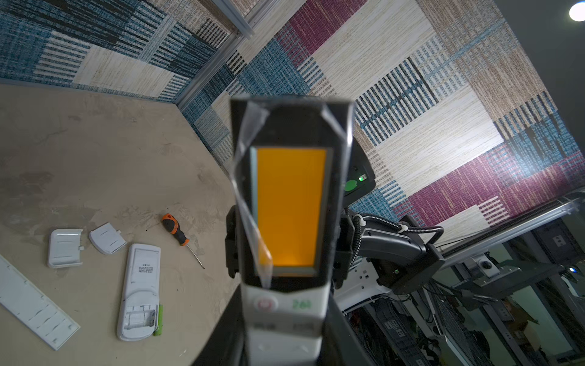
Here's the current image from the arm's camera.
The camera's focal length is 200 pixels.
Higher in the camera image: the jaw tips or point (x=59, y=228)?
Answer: point (x=59, y=228)
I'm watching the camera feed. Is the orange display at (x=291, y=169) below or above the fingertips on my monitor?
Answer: above
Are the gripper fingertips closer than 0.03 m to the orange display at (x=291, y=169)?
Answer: no
